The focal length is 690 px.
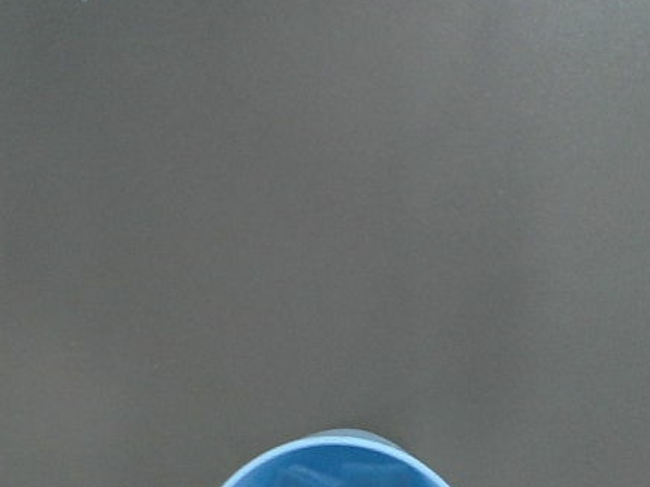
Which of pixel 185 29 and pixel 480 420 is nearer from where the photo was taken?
pixel 480 420

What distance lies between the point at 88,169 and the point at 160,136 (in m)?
0.03

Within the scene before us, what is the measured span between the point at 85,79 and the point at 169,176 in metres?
0.05

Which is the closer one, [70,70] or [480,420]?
[480,420]

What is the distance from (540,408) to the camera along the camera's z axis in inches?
9.73

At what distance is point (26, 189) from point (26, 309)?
4.7 centimetres

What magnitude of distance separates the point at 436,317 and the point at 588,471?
74 mm

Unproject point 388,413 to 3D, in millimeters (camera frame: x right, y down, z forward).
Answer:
(23, 61, 250)

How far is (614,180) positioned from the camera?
25.4cm

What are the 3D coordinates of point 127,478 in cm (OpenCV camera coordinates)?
(-7.3, 8.7, 25.3)

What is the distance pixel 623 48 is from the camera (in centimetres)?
25.9

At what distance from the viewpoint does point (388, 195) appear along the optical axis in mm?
259

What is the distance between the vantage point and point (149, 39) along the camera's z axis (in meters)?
0.27

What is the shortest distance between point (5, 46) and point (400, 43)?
0.16 meters

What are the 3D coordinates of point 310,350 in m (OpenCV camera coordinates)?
(-0.005, 0.040, 0.254)

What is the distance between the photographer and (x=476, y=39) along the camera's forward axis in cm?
26.3

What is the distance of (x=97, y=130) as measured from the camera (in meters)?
0.27

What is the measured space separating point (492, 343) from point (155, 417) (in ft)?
0.41

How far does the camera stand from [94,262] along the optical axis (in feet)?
0.86

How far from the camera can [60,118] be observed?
0.885ft

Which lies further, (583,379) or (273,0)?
(273,0)
